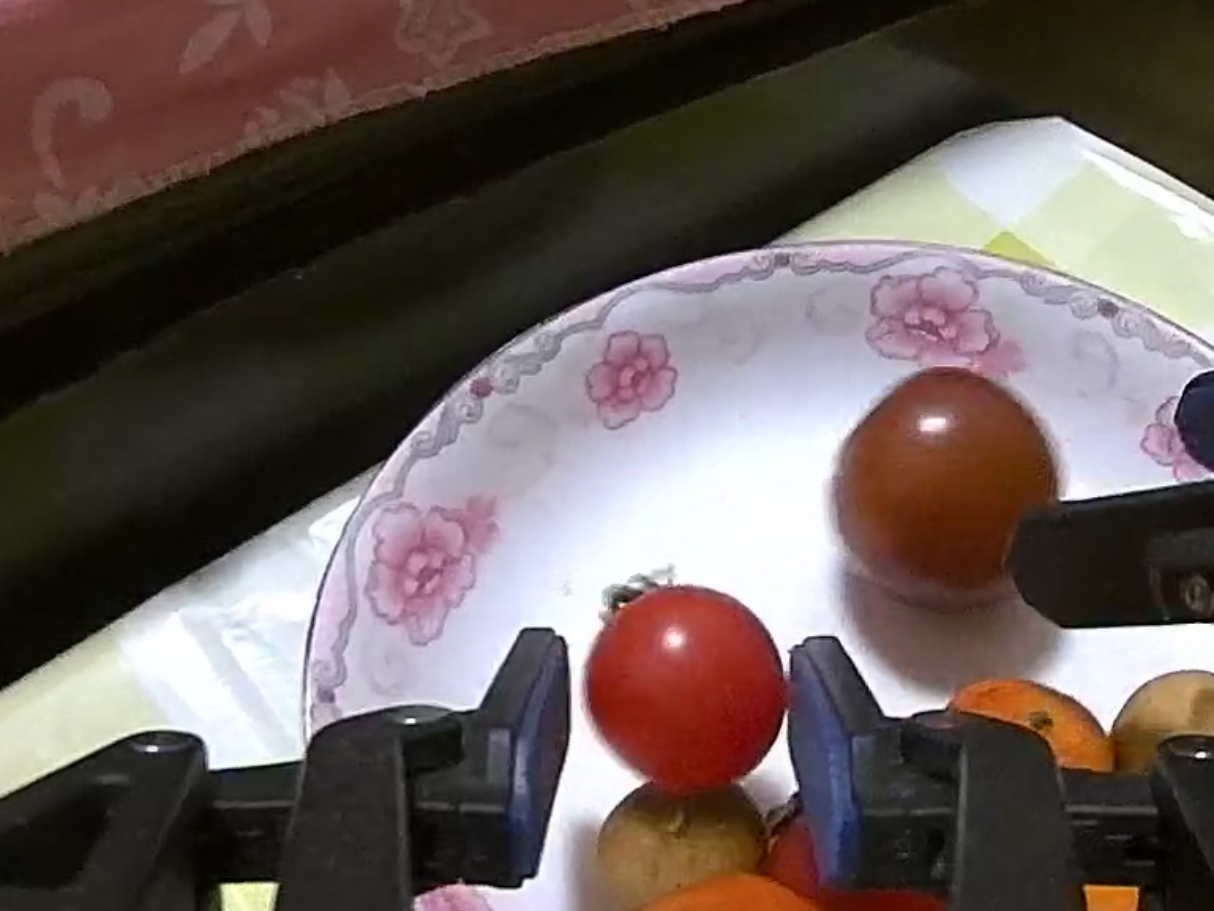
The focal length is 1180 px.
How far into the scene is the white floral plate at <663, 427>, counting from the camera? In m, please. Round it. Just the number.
0.23

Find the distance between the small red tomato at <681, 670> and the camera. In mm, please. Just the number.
145

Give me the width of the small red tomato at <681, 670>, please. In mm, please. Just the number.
25

